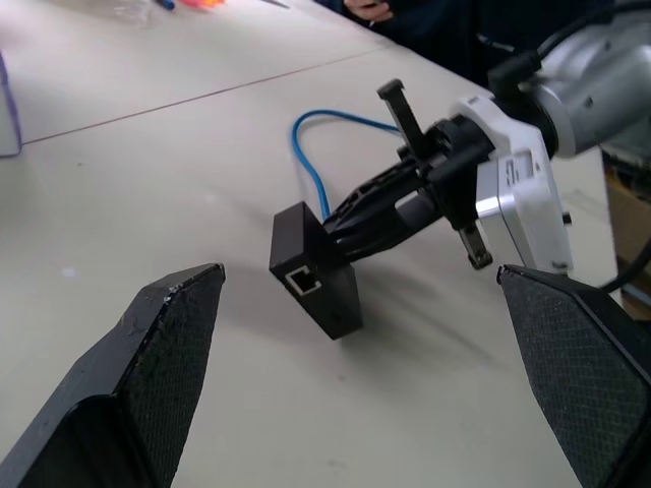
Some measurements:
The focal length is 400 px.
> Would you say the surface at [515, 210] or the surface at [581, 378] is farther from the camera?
the surface at [515, 210]
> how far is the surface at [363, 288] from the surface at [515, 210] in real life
about 0.114 meters
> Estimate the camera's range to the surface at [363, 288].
about 0.240 meters
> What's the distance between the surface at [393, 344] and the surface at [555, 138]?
about 0.139 meters
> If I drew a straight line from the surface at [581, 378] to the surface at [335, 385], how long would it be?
about 0.135 meters
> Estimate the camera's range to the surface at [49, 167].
about 0.240 meters
